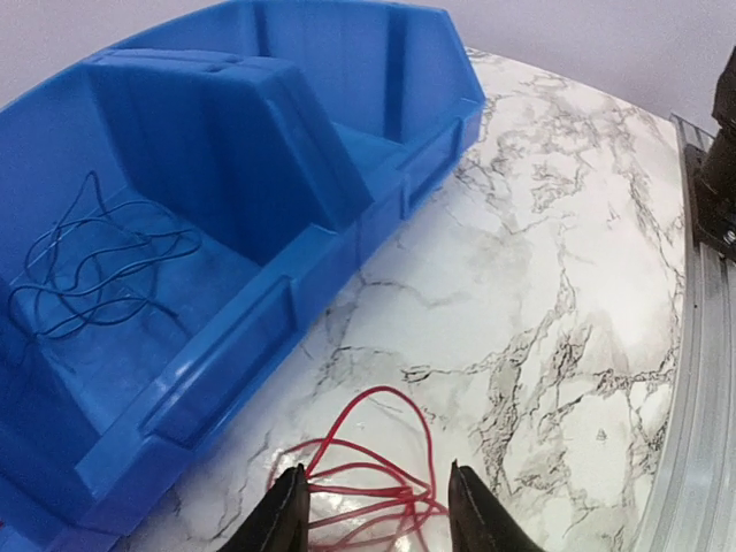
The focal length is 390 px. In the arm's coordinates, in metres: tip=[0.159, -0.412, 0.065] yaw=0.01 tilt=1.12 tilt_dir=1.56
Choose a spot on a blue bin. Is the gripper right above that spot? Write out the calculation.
Blue bin: at (200, 181)
Going straight down, the gripper lands at: (374, 508)
Offset right in the image ≈ -0.093 m
Offset up in the image ≈ 0.143 m
Image right, in the arm's axes = (cos(yaw), sin(yaw)) = (cos(0.01), sin(0.01)) = (1.000, 0.010)
Image up, in the arm's axes = (-sin(yaw), cos(yaw)) = (-0.010, 1.000)
Move = offset right · image right + offset up · image up = -0.093 · (1.000, 0.010) + 0.143 · (-0.010, 1.000) = (-0.094, 0.142) m
New position = tip + move = (0.159, -0.412) + (-0.094, 0.142) = (0.065, -0.270) m
Distance to move = √((-0.094)² + 0.142²) = 0.170 m
Lined up (within 0.02 m)? 0.170 ≥ 0.02, so no
